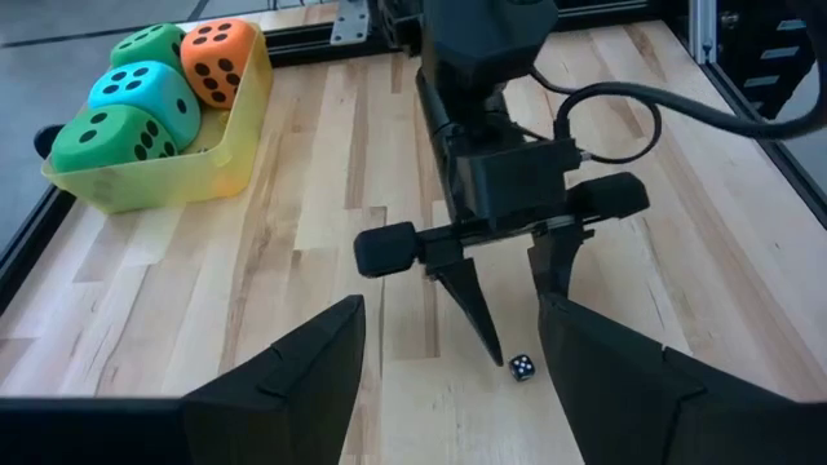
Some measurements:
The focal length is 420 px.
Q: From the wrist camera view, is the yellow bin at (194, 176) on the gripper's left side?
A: Yes.
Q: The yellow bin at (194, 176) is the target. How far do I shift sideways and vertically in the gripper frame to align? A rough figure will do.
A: The gripper should go 23cm left and 3cm down.
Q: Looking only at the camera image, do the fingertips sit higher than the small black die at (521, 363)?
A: Yes.
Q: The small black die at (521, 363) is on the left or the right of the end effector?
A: right
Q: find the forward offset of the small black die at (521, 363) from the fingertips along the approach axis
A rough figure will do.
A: I'd say 15cm.
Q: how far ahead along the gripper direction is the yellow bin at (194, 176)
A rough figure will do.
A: About 31cm along the axis.
